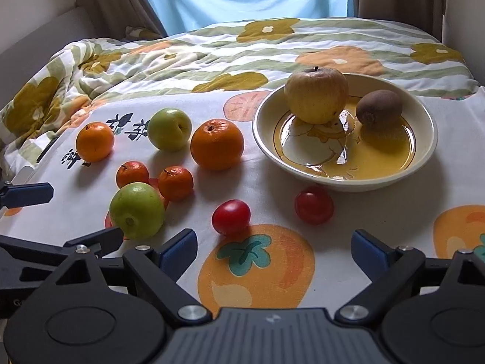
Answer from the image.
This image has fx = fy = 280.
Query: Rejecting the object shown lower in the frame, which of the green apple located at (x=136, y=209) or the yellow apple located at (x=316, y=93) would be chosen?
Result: the yellow apple
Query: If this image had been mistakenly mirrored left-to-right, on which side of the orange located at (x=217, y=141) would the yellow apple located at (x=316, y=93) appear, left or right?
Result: left
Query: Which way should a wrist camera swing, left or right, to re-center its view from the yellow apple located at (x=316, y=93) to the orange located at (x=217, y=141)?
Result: left
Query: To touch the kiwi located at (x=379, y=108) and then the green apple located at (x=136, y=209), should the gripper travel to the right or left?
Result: left
